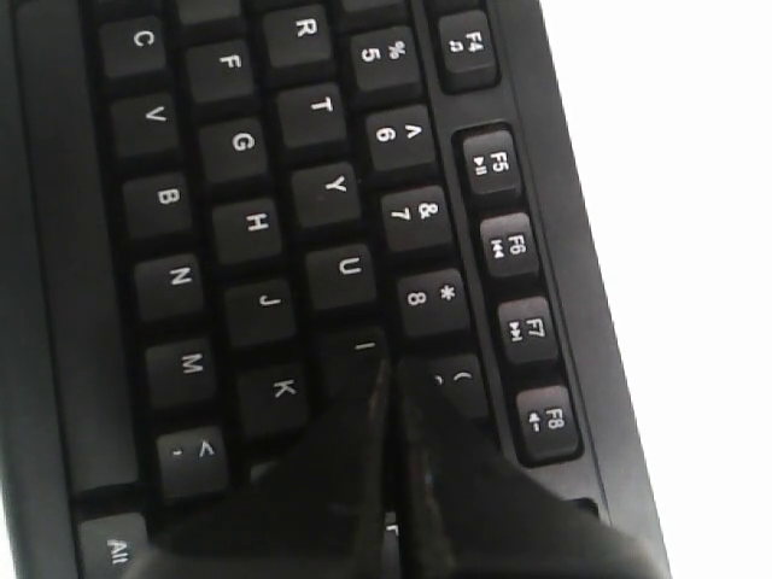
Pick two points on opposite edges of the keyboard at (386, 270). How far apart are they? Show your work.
Real span ≈ 12.3 cm
Edge pixels: (46, 292), (594, 257)
Apparent span = √((594 - 46)² + (292 - 257)²) = 549 px
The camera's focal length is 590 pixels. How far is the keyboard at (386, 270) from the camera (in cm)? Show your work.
Depth = focal length × real span / apparent span = 590 × 12.3 / 549 = 13.2 cm
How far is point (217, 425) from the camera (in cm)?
12.8
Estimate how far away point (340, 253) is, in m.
0.13
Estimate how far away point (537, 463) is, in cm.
12.6
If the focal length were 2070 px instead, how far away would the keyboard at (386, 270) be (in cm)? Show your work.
Depth = focal length × real span / apparent span = 2070 × 12.3 / 549 = 46.4 cm
